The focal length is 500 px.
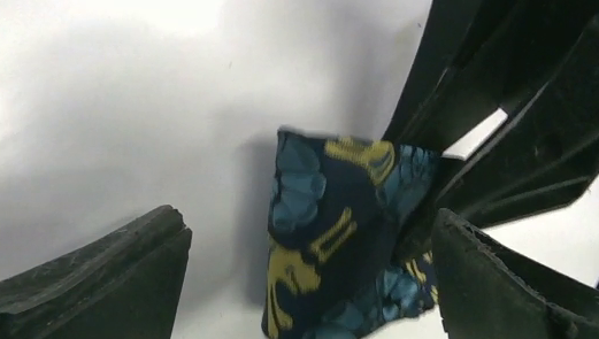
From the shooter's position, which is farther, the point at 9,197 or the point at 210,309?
the point at 210,309

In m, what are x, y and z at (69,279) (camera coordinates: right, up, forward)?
(-0.041, -0.020, 0.091)

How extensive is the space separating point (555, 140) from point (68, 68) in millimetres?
154

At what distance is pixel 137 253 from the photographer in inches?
4.43

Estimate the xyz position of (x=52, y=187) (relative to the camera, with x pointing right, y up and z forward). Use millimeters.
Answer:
(-78, -6, 161)

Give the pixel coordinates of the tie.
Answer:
[335, 237]

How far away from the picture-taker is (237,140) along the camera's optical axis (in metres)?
0.199

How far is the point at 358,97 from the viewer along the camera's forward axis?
0.779ft

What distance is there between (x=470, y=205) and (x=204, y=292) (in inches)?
4.02

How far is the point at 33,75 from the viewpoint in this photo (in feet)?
0.521

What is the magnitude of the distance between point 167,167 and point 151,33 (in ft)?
0.159

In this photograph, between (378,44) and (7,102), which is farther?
(378,44)

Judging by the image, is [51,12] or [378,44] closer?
[51,12]

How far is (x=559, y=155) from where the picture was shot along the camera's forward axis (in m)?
0.145

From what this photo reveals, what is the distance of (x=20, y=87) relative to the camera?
0.156 meters

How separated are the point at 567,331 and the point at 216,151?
0.150 m

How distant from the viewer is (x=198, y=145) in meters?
0.189

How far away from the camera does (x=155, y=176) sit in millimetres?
180
